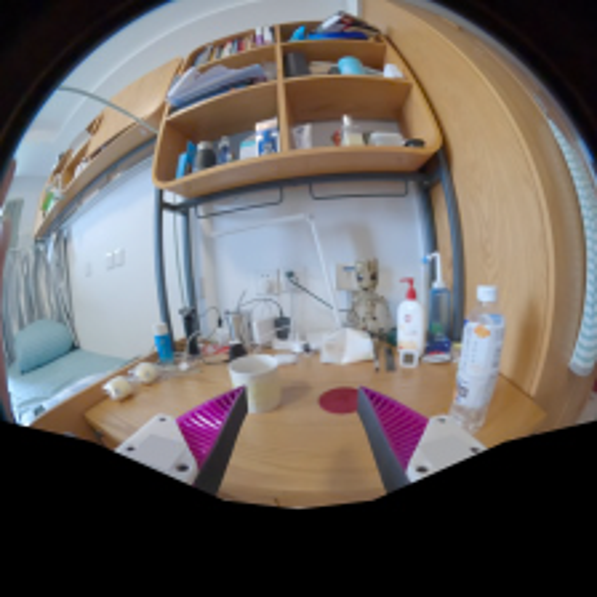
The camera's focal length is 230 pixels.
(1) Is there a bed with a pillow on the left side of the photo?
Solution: Yes, there is.
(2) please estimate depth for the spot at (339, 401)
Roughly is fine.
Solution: about 379 millimetres
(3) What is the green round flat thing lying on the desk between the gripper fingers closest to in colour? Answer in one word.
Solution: Red
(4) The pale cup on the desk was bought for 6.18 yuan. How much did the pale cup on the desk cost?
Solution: The pale cup cost 6.18 yuan.
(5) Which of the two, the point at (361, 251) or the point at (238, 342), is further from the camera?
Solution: the point at (361, 251)
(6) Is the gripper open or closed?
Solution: The gripper is open.
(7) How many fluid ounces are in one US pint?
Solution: 16 fluid ounces
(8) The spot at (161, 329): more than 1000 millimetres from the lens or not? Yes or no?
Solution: no
